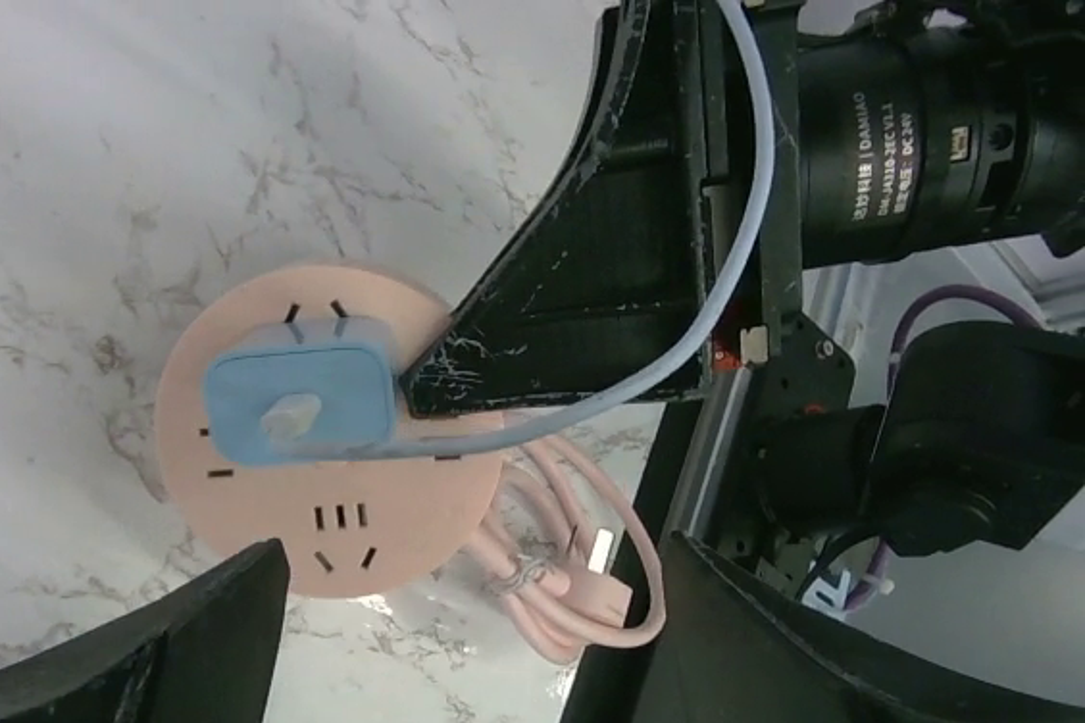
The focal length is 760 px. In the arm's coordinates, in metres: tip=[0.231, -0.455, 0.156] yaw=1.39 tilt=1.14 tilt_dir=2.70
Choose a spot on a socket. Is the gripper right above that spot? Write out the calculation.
Socket: at (364, 527)
Going straight down, the gripper lands at: (330, 577)
Gap right in the image: about 0.007 m
Gap up in the image: about 0.014 m
Image right, in the arm's axes = (cos(yaw), sin(yaw)) = (cos(1.39), sin(1.39)) = (0.180, 0.984)
Image up, in the arm's axes = (-sin(yaw), cos(yaw)) = (-0.984, 0.180)
Move = gap right * image right + gap up * image up = 0.007 * (0.180, 0.984) + 0.014 * (-0.984, 0.180) = (-0.013, 0.009) m
New position = tip + move = (0.231, -0.455) + (-0.013, 0.009) = (0.218, -0.446) m
Distance to move = sqrt((-0.013)^2 + 0.009^2) = 0.016 m
Lined up (within 0.02 m)? 0.016 < 0.02, so yes
